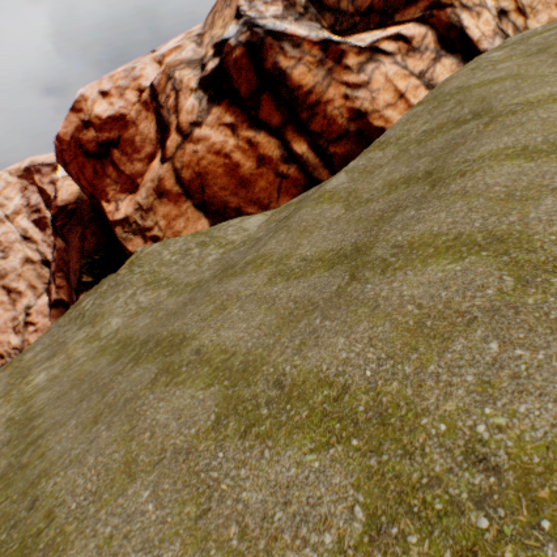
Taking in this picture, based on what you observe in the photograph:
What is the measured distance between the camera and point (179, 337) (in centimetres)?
981

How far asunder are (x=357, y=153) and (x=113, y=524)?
1745cm

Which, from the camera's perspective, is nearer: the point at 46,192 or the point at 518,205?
the point at 518,205

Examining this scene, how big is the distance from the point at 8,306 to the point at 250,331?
54859mm

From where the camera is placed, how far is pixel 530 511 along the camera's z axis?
107 inches

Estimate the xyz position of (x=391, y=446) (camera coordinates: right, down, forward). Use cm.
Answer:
(103, 148, 382)

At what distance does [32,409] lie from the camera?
47.4ft

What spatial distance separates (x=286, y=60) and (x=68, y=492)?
18.5 m

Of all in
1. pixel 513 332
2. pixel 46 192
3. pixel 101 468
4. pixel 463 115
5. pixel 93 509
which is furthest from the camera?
pixel 46 192

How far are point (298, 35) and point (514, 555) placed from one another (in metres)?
21.0

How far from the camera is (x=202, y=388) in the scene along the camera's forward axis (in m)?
7.00

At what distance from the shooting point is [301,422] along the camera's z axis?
4845 millimetres

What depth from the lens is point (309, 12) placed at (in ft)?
67.8

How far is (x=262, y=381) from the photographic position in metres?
6.18

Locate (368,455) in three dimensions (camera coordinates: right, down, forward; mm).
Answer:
(827, 1573, 3887)

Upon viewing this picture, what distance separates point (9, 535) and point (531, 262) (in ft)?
25.9

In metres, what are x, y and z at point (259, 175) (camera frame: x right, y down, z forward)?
(-0.90, -5.34, 21.29)

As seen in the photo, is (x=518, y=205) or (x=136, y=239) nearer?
(x=518, y=205)

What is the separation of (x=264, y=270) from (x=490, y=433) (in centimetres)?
784

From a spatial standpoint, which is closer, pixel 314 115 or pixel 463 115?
pixel 463 115

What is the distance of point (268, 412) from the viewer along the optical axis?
5.42 m

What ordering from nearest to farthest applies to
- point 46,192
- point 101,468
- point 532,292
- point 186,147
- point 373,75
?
1. point 532,292
2. point 101,468
3. point 373,75
4. point 186,147
5. point 46,192

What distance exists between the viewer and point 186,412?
21.7ft
